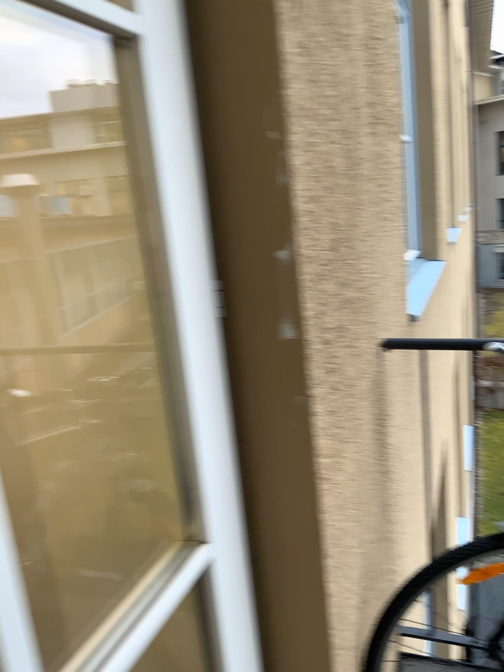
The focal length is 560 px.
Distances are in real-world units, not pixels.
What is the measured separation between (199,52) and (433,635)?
55.1 inches

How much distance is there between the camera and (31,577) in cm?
145

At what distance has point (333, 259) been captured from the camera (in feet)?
3.45

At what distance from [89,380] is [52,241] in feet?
1.03

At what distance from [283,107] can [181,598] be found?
2.67 ft

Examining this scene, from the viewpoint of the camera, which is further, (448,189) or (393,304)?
(448,189)

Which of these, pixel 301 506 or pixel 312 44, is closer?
pixel 301 506

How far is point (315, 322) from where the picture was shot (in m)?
1.00

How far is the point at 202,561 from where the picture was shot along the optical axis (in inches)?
35.4

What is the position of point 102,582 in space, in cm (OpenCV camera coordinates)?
(-36, 61, 134)

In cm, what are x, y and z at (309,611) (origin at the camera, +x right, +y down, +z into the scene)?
(11, 54, 107)

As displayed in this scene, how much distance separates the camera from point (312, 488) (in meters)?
1.00

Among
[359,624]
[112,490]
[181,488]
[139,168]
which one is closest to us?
[139,168]

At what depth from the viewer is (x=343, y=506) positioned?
3.79 feet

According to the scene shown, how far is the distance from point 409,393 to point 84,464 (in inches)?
48.5

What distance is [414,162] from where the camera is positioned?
149 inches

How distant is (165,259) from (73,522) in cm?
86

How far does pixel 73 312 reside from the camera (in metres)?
1.22

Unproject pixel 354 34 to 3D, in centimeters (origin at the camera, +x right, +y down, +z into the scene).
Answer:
(25, -72, 138)

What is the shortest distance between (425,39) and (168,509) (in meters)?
3.73

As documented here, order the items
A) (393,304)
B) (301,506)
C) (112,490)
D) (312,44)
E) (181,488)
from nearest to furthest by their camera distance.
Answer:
1. (181,488)
2. (301,506)
3. (312,44)
4. (112,490)
5. (393,304)

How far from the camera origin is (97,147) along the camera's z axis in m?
1.11

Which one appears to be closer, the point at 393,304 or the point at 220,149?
the point at 220,149
